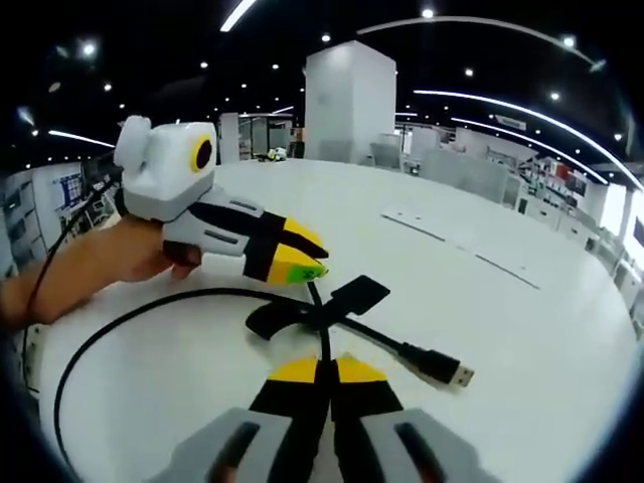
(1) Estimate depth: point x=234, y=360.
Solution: ~119 mm
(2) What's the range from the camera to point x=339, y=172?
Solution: ~813 mm
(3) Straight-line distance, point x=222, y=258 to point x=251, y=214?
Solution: ~96 mm
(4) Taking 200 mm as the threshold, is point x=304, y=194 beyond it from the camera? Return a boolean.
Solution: True
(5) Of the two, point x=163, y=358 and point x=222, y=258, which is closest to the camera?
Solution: Point x=163, y=358
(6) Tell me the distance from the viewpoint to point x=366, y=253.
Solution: ~244 mm
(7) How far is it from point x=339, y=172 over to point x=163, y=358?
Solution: ~838 mm
